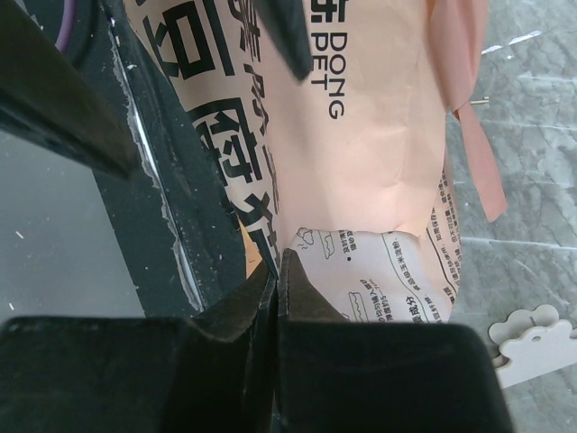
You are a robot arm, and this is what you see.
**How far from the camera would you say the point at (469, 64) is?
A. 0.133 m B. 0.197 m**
A

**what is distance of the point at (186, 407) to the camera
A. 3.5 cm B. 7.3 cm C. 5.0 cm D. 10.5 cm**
A

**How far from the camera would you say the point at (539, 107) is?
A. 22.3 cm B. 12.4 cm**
A

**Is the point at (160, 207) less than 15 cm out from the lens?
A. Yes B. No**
B

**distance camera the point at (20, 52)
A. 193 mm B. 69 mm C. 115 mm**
B

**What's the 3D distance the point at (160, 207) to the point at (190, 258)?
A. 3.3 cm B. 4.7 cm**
B

